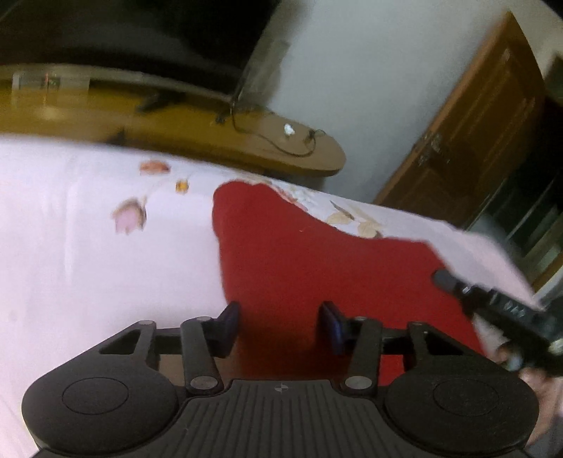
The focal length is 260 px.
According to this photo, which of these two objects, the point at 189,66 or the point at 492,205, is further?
the point at 492,205

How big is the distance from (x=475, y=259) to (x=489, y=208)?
2839 millimetres

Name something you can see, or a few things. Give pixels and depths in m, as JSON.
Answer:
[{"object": "pale pink flowered bedsheet", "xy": [88, 229], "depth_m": 0.169}, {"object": "floral bedsheet", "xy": [88, 246], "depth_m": 0.159}]

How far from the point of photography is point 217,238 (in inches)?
8.64

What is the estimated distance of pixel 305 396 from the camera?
2.38 inches

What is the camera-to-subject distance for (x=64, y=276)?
0.135 meters

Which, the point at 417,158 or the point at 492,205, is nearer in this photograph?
the point at 417,158

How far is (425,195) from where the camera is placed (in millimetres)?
1301

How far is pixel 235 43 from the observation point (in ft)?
1.630

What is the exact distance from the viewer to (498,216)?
8.043 feet

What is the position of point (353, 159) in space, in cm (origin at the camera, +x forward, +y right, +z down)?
(118.3, 32.9, -40.1)

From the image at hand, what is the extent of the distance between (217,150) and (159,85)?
24.7cm

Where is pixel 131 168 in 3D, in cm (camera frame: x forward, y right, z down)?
(24.5, -16.3, -8.2)

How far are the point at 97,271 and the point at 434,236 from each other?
617mm

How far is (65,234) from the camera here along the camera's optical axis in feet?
0.505

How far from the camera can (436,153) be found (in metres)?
1.099

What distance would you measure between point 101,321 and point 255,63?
75.5 centimetres

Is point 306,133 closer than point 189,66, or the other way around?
point 189,66
